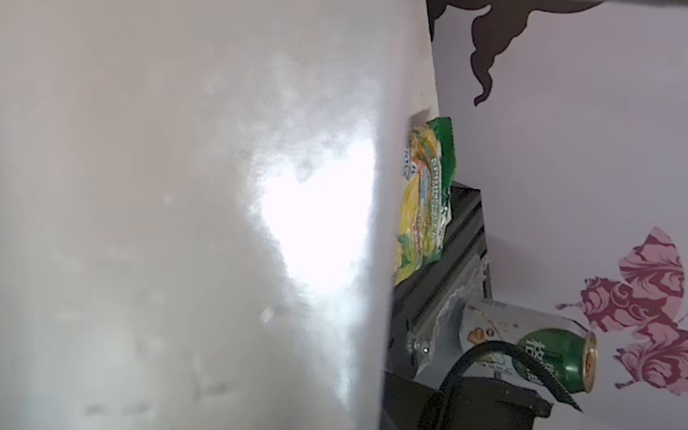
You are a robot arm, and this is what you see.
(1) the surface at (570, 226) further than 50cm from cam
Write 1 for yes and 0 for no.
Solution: 1
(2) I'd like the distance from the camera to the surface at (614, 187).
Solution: 69.5cm
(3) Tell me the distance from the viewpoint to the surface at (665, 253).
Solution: 70.2cm
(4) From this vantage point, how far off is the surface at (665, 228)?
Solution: 69.1cm
